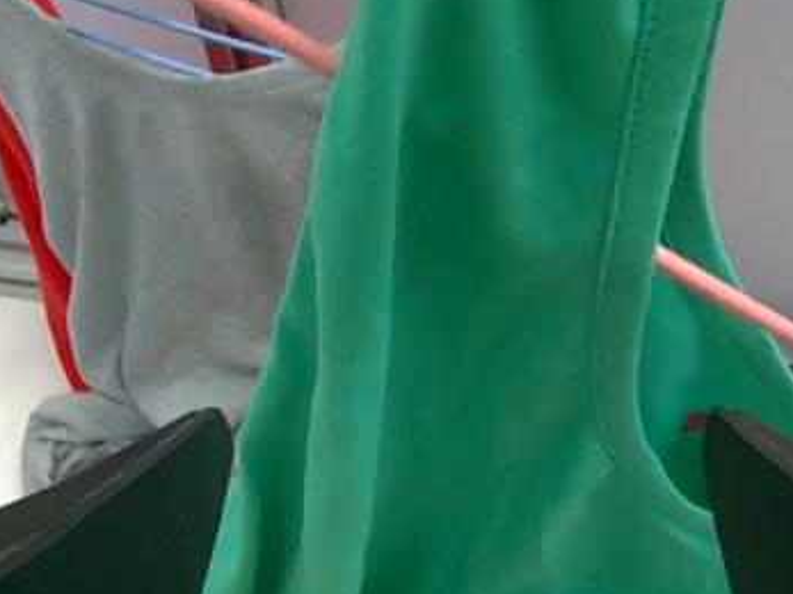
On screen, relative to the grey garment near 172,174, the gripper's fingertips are lower.
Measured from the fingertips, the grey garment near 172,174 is 33.3cm away.
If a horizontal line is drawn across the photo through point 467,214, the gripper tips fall below it.
